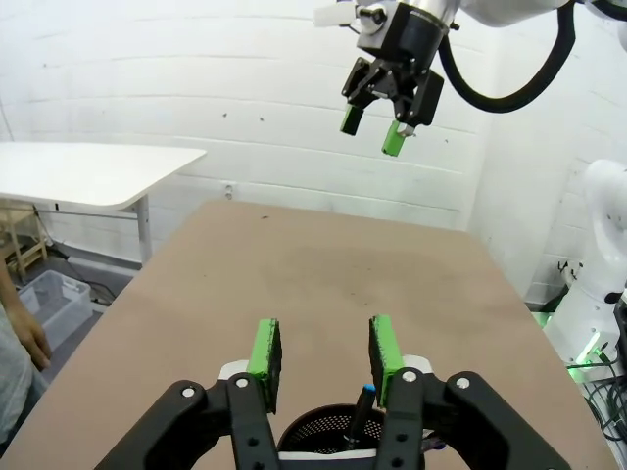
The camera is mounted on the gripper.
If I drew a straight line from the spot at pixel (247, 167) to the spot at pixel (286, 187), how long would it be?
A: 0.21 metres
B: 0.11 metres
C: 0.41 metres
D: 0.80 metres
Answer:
A
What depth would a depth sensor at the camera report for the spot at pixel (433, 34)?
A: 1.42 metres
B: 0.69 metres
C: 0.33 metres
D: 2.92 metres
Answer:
C
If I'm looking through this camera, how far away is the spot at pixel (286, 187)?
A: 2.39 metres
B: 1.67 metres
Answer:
B
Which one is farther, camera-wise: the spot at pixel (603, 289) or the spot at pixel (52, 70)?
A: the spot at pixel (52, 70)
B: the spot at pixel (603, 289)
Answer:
A
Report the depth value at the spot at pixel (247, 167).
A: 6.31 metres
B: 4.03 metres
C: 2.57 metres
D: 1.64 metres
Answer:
D
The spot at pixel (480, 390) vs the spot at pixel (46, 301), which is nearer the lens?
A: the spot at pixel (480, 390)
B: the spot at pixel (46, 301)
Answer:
A
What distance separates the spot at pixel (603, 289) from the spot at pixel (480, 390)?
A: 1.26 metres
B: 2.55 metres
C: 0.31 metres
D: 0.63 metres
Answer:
D
